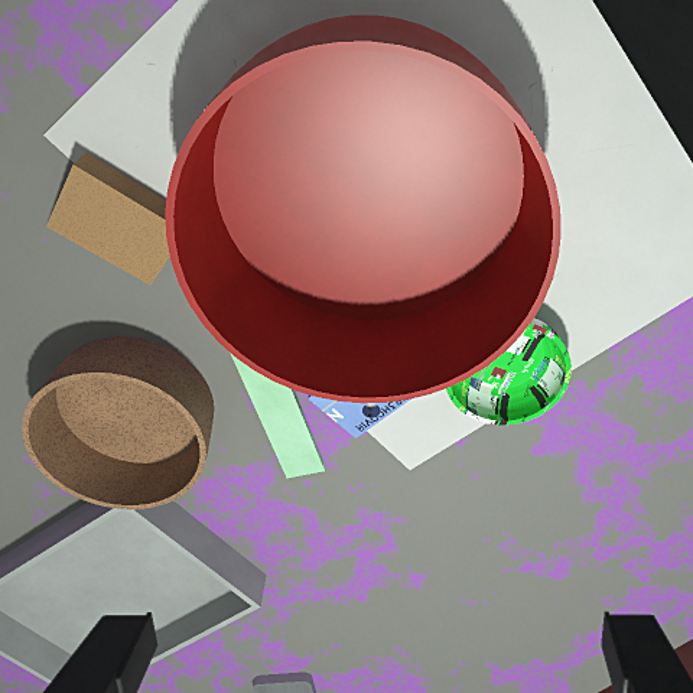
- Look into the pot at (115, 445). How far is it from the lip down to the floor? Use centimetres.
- 5 centimeters
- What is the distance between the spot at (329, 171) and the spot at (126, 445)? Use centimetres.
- 30 centimeters
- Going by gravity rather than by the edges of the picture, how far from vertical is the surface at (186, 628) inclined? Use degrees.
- 0 deg
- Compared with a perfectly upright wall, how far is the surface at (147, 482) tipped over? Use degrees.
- 5 deg
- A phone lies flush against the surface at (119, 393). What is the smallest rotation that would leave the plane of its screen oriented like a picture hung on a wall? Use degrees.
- 90 deg
